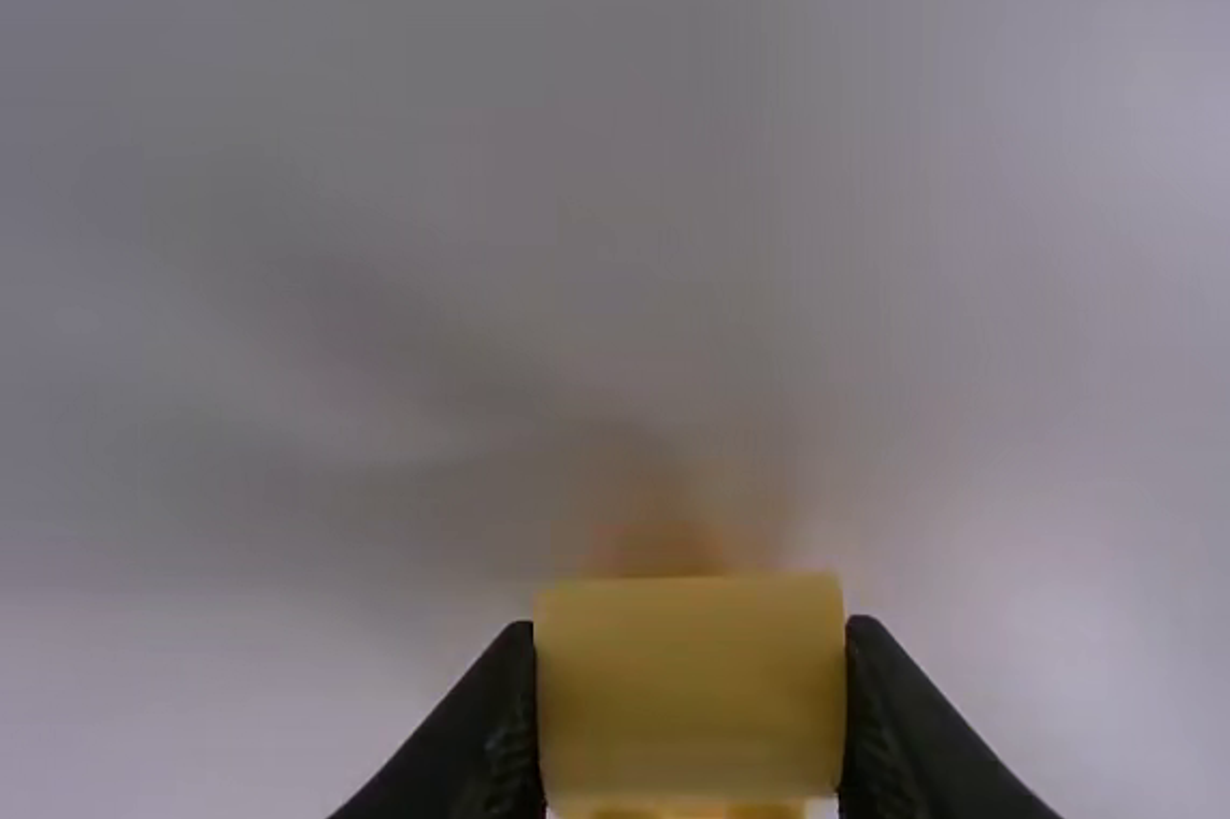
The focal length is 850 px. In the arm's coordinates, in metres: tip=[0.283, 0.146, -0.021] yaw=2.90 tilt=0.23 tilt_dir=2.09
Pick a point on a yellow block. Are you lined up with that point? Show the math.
Yellow block: at (691, 691)
Spot straight below the gripper: (696, 667)
Offset right in the image ≈ -0.002 m
Offset up in the image ≈ 0.008 m, ignoring height (the point only appears below the landing spot because of the viewpoint)
Image right, in the arm's axes = (cos(yaw), sin(yaw)) = (cos(2.90), sin(2.90)) = (-0.971, 0.239)
Image up, in the arm's axes = (-sin(yaw), cos(yaw)) = (-0.239, -0.971)
Move = offset right × image right + offset up × image up = -0.002 × (-0.971, 0.239) + 0.008 × (-0.239, -0.971) = (0.000, -0.008) m
New position = tip + move = (0.283, 0.146) + (0.000, -0.008) = (0.283, 0.138) m
Distance to move = √(0.000² + (-0.008)²) = 0.008 m
Lined up (within 0.02 m)? 0.008 < 0.02, so yes
